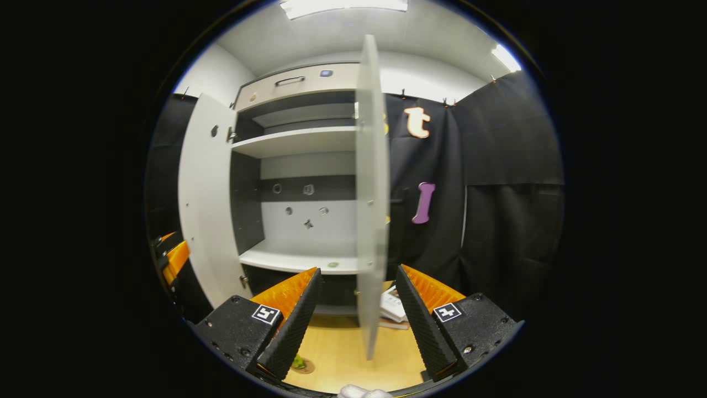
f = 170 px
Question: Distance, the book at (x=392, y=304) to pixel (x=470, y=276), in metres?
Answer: 0.871 metres.

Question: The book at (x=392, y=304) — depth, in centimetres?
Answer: 51.5 centimetres.

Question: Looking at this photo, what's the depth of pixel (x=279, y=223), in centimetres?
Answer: 68.6 centimetres.

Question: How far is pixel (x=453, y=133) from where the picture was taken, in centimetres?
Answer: 101.6 centimetres.

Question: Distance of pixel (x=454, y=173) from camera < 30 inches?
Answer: No.

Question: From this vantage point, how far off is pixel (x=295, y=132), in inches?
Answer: 14.8 inches.

